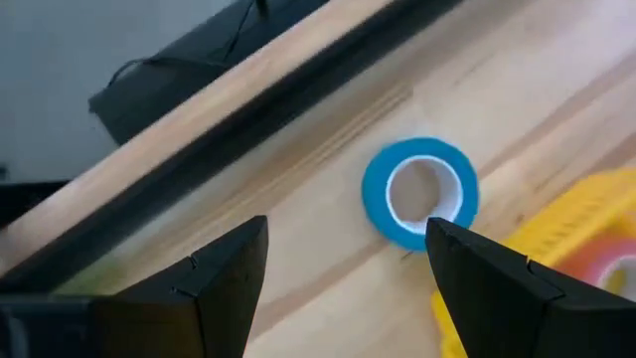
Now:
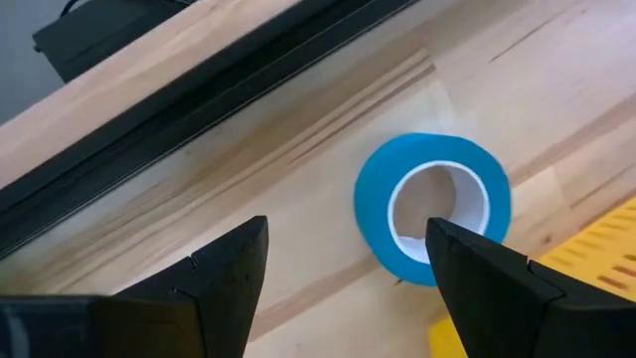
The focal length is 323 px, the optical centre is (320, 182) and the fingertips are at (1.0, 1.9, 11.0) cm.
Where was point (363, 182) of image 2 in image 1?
[367, 180]
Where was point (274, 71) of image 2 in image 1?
[291, 108]
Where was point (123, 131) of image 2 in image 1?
[185, 159]
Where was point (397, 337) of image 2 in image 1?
[406, 308]
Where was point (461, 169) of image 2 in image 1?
[438, 162]
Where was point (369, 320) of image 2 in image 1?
[382, 294]
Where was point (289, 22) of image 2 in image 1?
[302, 74]
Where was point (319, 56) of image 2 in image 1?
[323, 95]
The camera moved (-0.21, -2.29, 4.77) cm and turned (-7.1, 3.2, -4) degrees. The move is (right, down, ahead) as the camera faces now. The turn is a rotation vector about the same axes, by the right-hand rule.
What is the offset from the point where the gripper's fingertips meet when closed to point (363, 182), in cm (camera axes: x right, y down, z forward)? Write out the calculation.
In image 1: (367, 180)
Lens distortion: small
Corrected for the turn = (367, 180) rotated by (7.1, -3.2, 4) degrees = (350, 143)
Shift in y = 143 − 182 = -39 px
Pixels from centre = 143 − 182 = -39 px
Depth = (focal length × move down − pixels from centre × move ahead) / shift = (323 × (-2.29) − (-39) × 4.77) / (-39) = (-739.67 − (-186.03)) / (-39) = -553.64 / (-39) = 14.2 cm
Right of the camera = (x − centre x) × depth / focal length = (363 − 320) × 14.2 / 323 = 1.9 cm
Down from the camera = (y − centre y) × depth / focal length = (182 − 182) × 14.2 / 323 = 0.0 cm
Offset = (right, down, depth) − fingertips = (1.9, 0.0, 14.2) − (1.0, 1.9, 11.0) = (0.9, -1.9, 3.2) cm
Is that point where the fingertips would close? no
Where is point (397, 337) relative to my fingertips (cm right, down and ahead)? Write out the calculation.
In image 1: (406, 308)
Lens distortion: small
Corrected for the turn = (406, 308) rotated by (7.1, -3.2, 4) degrees = (377, 267)
Shift in y = 267 − 337 = -70 px
Pixels from centre = 267 − 182 = 85 px
Depth = (focal length × move down − pixels from centre × move ahead) / shift = (323 × (-2.29) − 85 × 4.77) / (-70) = (-739.67 − 405.45) / (-70) = -1145.12 / (-70) = 16.4 cm
Right of the camera = (x − centre x) × depth / focal length = (397 − 320) × 16.4 / 323 = 3.9 cm
Down from the camera = (y − centre y) × depth / focal length = (337 − 182) × 16.4 / 323 = 7.9 cm
Offset = (right, down, depth) − fingertips = (3.9, 7.9, 16.4) − (1.0, 1.9, 11.0) = (2.9, 6.0, 5.4) cm
Is that point where the fingertips would close? no
